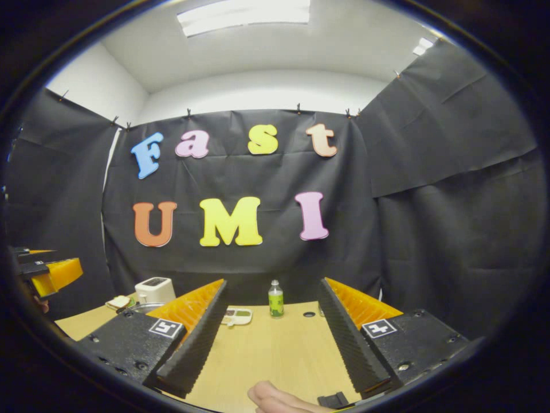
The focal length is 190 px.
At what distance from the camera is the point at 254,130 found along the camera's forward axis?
119.6cm

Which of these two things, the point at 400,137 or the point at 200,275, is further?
the point at 200,275

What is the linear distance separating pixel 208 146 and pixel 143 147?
46.9cm

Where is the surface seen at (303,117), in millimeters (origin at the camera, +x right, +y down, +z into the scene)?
(222, -763, 1244)

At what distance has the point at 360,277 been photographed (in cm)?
94.8

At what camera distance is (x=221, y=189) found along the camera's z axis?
106.8 centimetres

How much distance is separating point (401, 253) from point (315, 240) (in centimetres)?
50.1

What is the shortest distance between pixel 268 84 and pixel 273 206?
1.60m

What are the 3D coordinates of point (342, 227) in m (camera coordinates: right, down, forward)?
(0.404, 0.139, 1.040)

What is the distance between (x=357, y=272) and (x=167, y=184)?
4.259 feet

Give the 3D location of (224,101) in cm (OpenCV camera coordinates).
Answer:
(-49.5, -119.6, 152.7)

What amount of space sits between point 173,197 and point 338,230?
1009 millimetres

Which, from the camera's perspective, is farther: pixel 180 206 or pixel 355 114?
pixel 355 114

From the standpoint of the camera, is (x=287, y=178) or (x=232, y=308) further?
(x=287, y=178)

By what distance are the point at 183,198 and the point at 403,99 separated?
1.45 metres

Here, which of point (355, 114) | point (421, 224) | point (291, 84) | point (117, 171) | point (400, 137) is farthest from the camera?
point (291, 84)

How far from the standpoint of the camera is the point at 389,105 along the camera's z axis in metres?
0.80

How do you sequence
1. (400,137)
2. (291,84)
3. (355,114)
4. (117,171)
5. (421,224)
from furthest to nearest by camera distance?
(291,84) → (355,114) → (117,171) → (400,137) → (421,224)

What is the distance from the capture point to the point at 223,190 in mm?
1069

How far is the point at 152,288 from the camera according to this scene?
1.920 ft

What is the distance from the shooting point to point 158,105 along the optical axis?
55.55 inches

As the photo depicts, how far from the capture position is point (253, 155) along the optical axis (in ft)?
3.77

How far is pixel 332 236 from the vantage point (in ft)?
3.37
